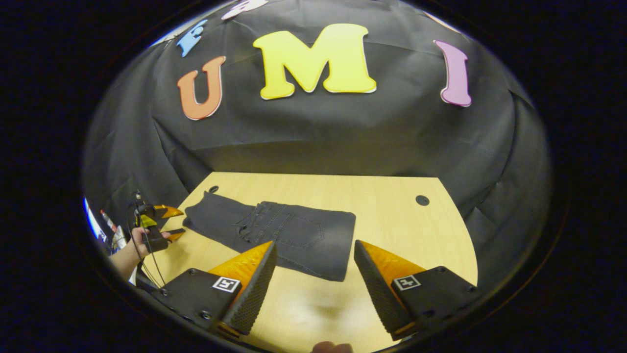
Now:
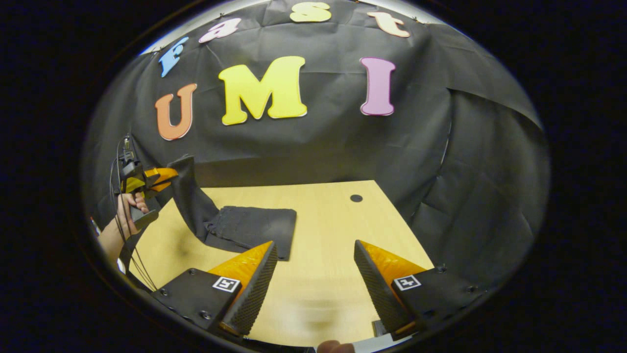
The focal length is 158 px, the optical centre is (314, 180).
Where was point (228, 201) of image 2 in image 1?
[266, 190]
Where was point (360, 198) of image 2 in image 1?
[427, 201]
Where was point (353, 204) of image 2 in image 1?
[420, 208]
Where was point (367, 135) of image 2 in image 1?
[442, 126]
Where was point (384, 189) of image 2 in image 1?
[450, 192]
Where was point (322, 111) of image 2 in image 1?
[396, 89]
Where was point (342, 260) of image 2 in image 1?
hidden
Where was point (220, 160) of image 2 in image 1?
[259, 142]
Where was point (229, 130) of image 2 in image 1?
[270, 106]
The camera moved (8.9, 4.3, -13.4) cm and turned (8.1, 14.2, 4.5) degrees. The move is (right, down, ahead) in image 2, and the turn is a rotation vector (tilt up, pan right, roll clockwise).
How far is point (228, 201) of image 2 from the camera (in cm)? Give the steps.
In image 1: (266, 190)
Lens distortion: too large to triangulate
Depth by eye ≈ 64.7 cm
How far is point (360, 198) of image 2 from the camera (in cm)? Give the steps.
In image 1: (427, 201)
Lens distortion: too large to triangulate
Depth by eye ≈ 64.7 cm
